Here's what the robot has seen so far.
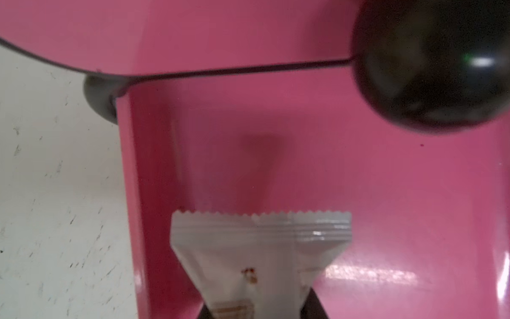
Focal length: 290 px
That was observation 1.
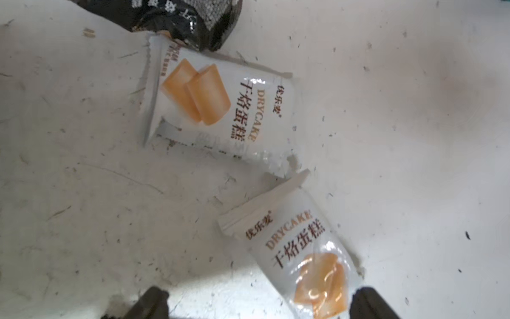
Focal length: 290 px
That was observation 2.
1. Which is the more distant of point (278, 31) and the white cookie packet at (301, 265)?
point (278, 31)
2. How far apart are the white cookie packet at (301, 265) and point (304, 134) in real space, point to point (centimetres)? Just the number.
6.8
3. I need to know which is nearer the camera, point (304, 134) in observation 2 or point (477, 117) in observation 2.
point (304, 134) in observation 2
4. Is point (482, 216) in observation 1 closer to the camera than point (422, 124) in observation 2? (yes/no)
Yes.
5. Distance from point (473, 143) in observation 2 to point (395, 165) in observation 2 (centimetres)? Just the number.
6.9
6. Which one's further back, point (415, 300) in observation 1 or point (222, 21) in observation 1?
point (415, 300) in observation 1
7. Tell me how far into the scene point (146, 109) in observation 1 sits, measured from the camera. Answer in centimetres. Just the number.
11.2
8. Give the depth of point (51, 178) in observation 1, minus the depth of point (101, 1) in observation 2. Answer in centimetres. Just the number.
9.2
